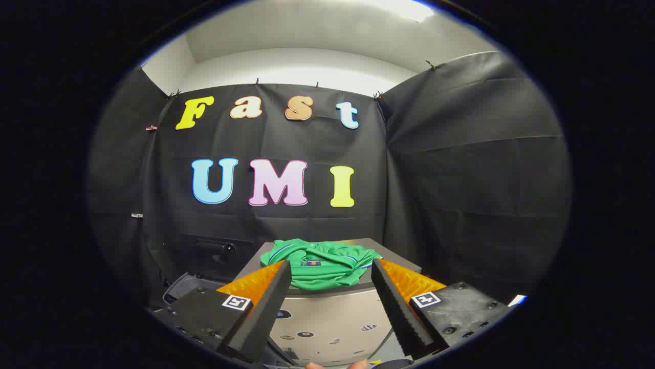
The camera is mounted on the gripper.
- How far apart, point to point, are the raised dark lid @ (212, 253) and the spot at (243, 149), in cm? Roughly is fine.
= 73
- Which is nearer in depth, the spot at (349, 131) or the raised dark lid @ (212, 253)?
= raised dark lid @ (212, 253)
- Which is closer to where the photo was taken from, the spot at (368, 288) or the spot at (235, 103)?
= spot at (368, 288)
